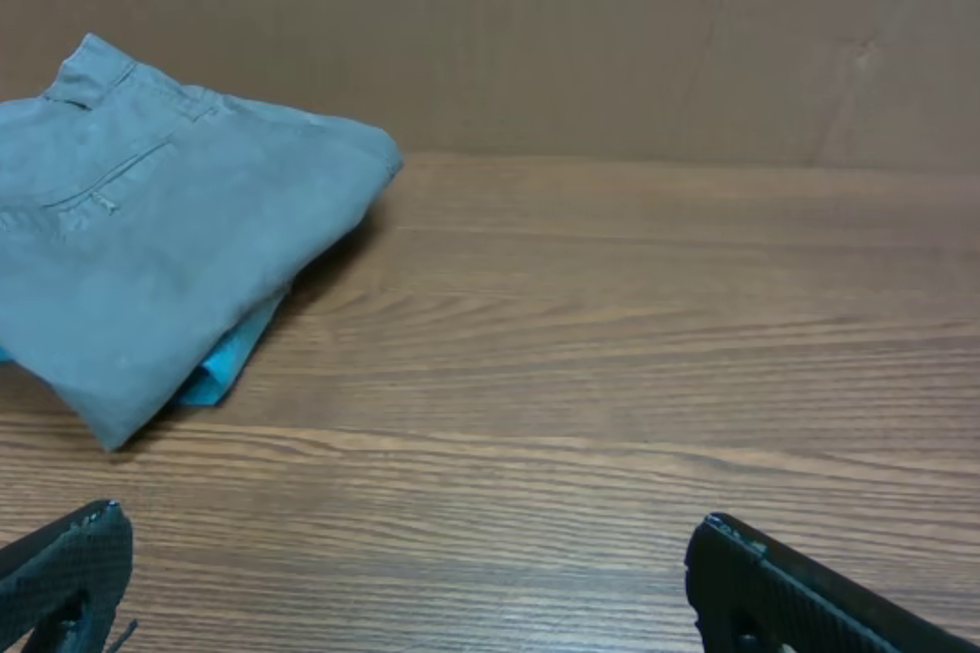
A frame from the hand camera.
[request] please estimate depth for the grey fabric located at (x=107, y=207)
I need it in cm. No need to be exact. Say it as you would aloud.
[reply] thirty-four centimetres
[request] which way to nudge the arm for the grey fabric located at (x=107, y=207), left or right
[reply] left
